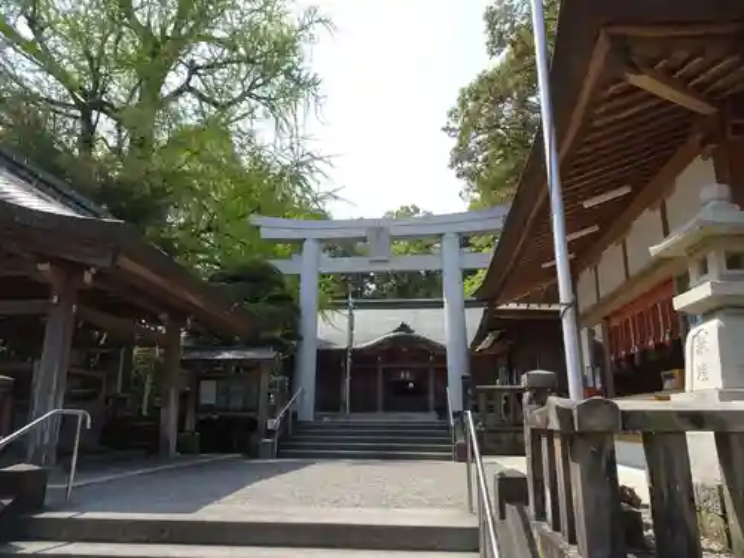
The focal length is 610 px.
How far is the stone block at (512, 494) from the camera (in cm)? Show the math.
Endpoints: (504, 469), (504, 519)
Real size ≈ 36.7 cm
Size in the image = 519 - 469 = 50 px
Distance = focal length · real size / size in the image = 610 · 36.7 / 50 = 447.7 cm
